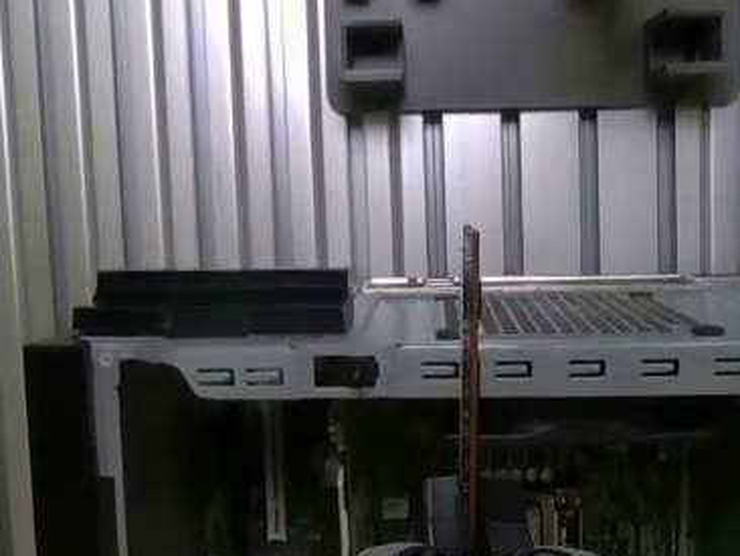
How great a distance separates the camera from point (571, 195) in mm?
401

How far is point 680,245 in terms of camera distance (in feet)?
1.310

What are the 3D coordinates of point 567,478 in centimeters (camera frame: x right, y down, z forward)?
(10.0, 10.1, 40.2)

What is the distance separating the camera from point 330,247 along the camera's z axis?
413 millimetres

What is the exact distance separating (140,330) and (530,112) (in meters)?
0.230

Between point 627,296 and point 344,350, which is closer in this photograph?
point 344,350

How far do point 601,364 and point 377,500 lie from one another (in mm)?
205

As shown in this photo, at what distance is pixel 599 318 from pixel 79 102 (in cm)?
28.7

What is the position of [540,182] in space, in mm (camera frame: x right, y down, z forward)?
(87, -48, 402)

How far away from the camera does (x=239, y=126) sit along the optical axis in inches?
16.18

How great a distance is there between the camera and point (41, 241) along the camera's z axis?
424mm

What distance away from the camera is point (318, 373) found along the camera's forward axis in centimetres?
24.6

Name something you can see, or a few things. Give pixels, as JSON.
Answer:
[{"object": "ram", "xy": [472, 356]}]

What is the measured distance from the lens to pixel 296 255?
1.362ft

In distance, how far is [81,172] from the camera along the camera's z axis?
0.419 meters

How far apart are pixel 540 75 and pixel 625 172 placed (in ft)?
0.214

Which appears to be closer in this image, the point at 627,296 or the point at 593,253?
the point at 627,296

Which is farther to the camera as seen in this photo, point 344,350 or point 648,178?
point 648,178
